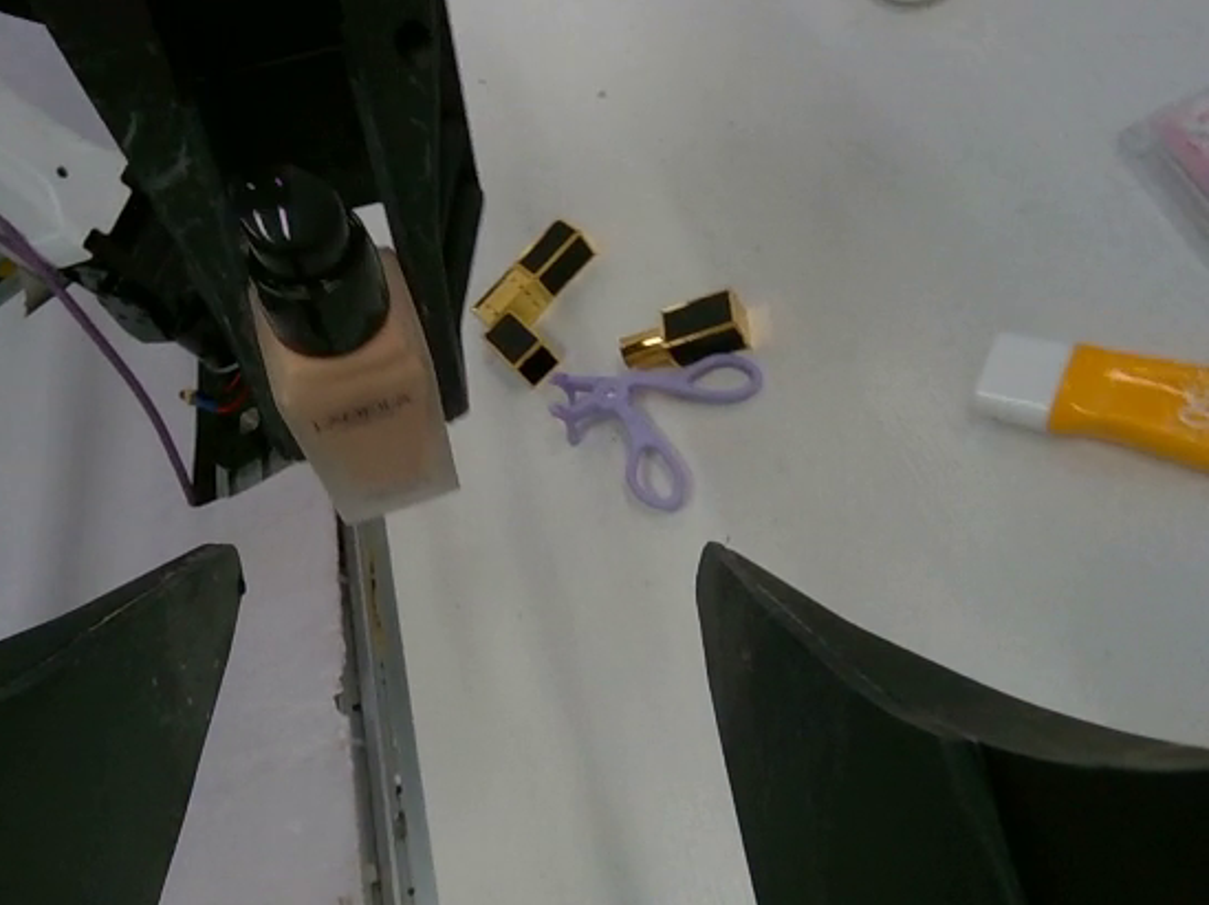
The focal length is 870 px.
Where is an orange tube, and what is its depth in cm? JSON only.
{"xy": [1122, 399], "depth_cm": 30.0}
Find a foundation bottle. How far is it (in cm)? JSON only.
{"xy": [355, 390], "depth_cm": 16.9}
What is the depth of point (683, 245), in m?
0.465
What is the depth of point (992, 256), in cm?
37.2
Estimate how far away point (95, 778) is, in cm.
9.8
